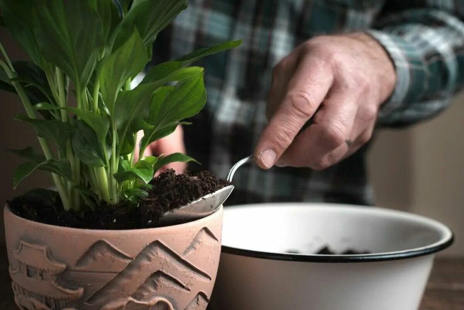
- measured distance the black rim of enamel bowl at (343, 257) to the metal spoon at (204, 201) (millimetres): 132
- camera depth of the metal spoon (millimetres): 568
